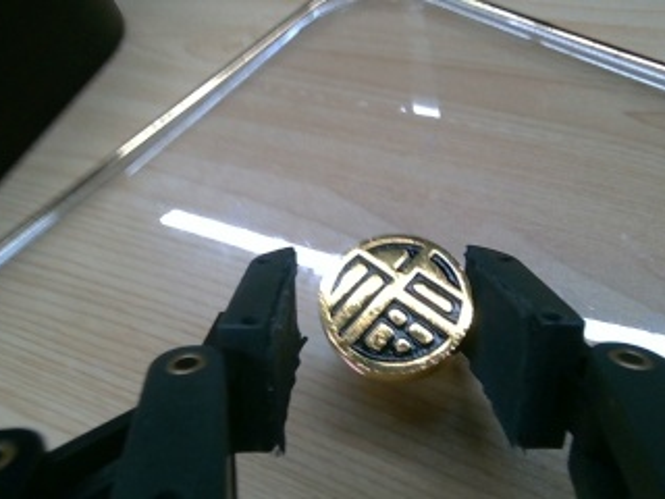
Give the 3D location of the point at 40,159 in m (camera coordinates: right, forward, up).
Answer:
(-0.117, 0.182, 0.036)

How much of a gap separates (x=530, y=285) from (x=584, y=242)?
64mm

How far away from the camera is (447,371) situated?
0.117 metres

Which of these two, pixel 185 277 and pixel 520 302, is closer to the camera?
pixel 520 302

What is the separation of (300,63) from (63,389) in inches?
5.71

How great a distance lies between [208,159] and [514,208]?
0.108m

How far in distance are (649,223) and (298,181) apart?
10.8cm

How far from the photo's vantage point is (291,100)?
0.176 m

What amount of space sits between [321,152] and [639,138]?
105 mm

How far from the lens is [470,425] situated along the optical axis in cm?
11.0

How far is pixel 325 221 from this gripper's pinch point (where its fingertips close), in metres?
0.040

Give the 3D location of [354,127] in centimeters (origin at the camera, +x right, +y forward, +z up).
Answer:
(0.8, 16.4, 4.4)

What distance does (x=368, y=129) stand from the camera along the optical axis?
163 millimetres

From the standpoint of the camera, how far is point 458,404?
0.112 m

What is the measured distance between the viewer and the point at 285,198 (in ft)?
0.502

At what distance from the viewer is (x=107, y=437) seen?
0.061 meters

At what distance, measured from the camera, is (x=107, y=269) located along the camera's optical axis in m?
0.150

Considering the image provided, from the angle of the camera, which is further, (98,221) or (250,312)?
(98,221)

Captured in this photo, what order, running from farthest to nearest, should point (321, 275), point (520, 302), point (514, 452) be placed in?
point (321, 275) > point (514, 452) > point (520, 302)

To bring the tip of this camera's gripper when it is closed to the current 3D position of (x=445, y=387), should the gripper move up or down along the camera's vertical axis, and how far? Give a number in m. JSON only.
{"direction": "down", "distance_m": 0.029}

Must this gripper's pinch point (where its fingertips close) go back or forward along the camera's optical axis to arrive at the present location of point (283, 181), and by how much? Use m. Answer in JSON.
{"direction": "forward", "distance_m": 0.045}

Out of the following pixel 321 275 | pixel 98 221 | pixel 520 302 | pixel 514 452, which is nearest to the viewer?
pixel 520 302

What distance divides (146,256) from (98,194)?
0.038 meters

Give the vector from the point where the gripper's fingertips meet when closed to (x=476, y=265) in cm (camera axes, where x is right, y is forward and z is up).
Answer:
(1.7, -2.5, 0.3)

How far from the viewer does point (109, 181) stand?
0.170 m

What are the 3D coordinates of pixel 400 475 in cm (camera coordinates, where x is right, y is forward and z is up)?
(1.6, 10.7, -5.4)

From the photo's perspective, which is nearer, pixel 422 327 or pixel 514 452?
pixel 422 327
